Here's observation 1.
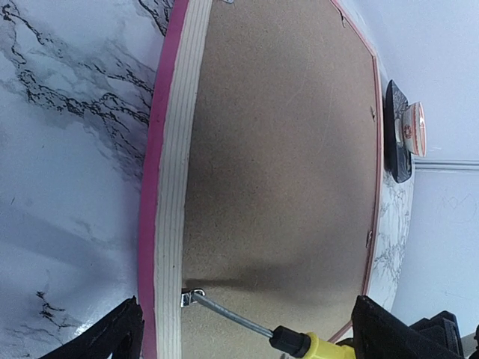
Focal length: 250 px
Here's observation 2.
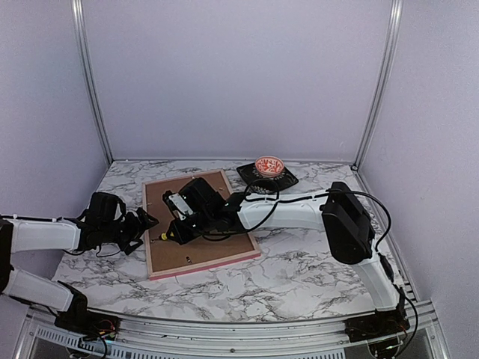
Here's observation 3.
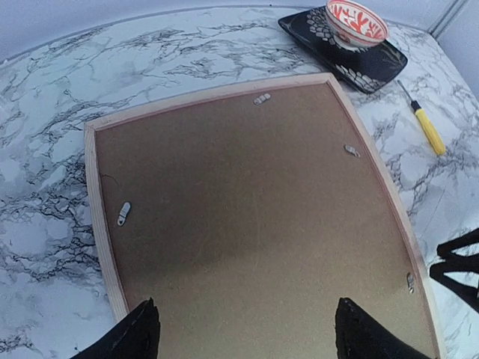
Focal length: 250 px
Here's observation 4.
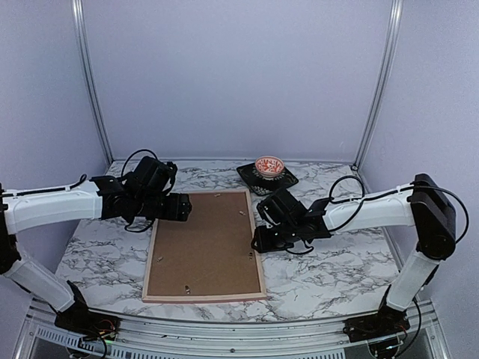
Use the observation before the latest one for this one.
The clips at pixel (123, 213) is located 0.187 metres from the end effector's fingertips.
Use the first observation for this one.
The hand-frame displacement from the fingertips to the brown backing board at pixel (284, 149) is 0.026 metres right, 0.038 metres up and 0.103 metres forward.
